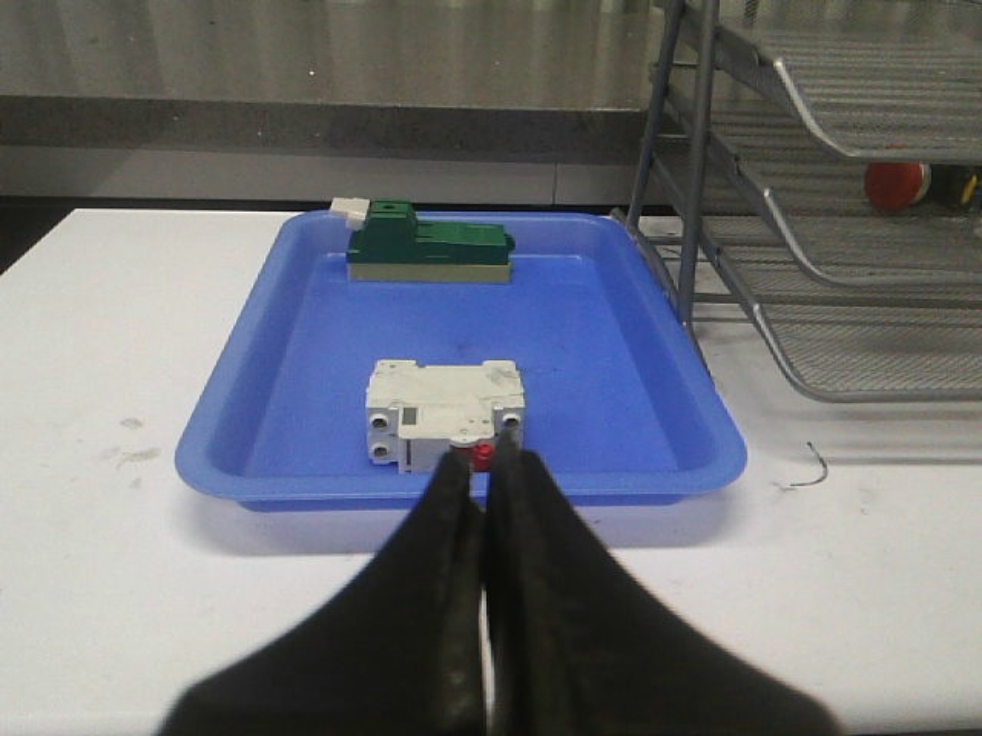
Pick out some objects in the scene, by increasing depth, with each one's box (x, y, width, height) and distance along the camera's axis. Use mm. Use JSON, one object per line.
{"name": "red round object", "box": [471, 443, 23, 29], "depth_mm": 343}
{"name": "white plastic block", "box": [365, 359, 160, 113], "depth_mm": 355}
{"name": "blue tray", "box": [176, 212, 570, 299], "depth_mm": 423}
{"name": "red round object", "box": [864, 163, 66, 50], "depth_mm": 444}
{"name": "white plastic block", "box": [328, 198, 42, 32], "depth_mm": 535}
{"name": "green plastic block", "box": [347, 201, 167, 81], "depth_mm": 537}

